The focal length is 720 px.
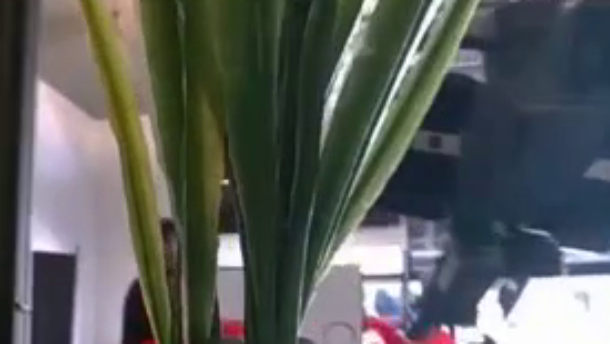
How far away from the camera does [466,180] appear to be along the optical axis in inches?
12.47

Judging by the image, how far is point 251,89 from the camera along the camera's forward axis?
0.310 feet

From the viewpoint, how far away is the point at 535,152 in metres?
0.309

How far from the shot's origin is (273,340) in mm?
93

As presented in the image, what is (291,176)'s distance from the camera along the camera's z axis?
95mm

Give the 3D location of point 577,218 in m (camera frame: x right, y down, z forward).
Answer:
(0.110, 0.020, 0.310)

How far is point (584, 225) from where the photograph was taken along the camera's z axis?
31.2 centimetres

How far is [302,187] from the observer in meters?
0.096

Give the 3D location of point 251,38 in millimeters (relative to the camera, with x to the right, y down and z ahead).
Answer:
(-7, -17, 94)

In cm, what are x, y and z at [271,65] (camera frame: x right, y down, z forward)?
(-0.5, -1.3, 9.4)

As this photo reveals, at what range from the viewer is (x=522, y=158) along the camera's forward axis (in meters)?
0.310

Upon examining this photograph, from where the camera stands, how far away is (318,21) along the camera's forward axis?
96 mm
